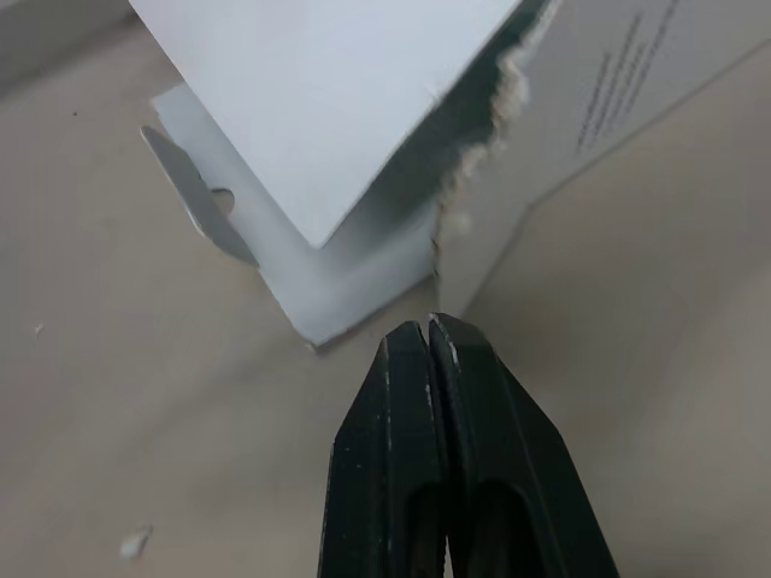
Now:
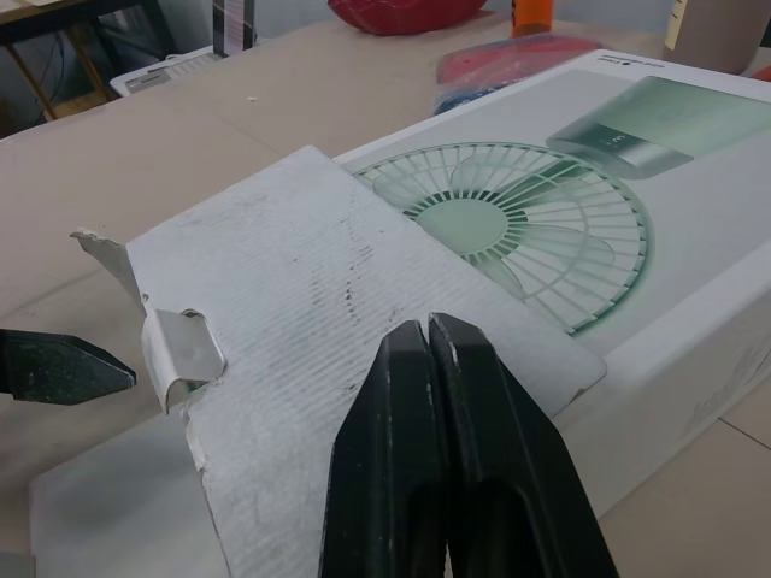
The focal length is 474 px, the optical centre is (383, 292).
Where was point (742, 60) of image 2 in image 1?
out of view
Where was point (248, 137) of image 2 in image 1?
out of view
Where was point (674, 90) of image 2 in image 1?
out of view
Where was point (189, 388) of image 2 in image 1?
moved
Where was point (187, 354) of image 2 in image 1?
moved
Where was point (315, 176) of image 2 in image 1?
out of view
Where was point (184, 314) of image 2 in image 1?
moved
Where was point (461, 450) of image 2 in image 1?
on the gripper
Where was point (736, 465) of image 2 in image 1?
out of view
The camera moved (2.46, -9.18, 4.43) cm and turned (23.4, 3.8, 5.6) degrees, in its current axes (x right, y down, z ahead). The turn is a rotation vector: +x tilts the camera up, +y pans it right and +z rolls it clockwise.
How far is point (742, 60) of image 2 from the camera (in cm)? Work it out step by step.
In image 1: out of view, so can't triangulate
Estimated depth ≈ 36.8 cm
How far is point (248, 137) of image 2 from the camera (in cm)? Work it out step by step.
In image 1: out of view, so can't triangulate
Estimated depth ≈ 43.3 cm
